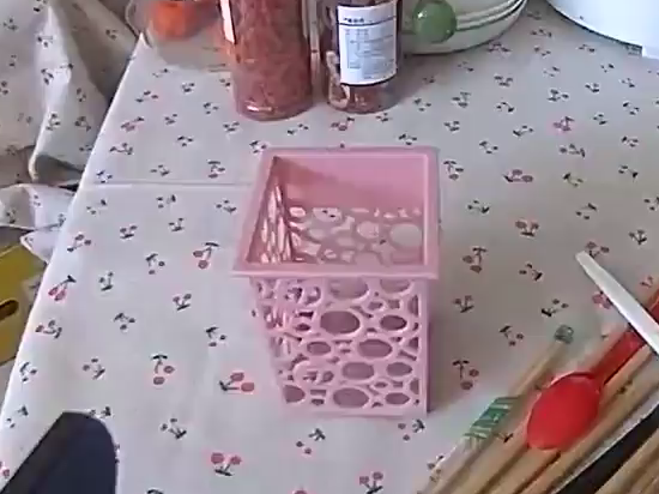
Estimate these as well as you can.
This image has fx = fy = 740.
> Which 3D move takes the white spoon at column 640, row 321 to the pink basket at column 340, row 230, stated as camera left/right, up/down and forward/back distances? Measure in cm. Count right and up and forward as positive.
(-14.9, 4.7, -1.7)
> Which way, left or right, should the red spoon at column 567, row 403 be dragged across the image to reach the pink basket at column 340, row 230?
left
> Robot gripper fingers open to 4 cm: is the pink basket at column 340, row 230 narrow enough to fit between them? True or false?
False.
> Considering only the image's vertical axis, to reach the white spoon at column 640, row 321, which way does the red spoon at column 567, row 403 need to move?
up
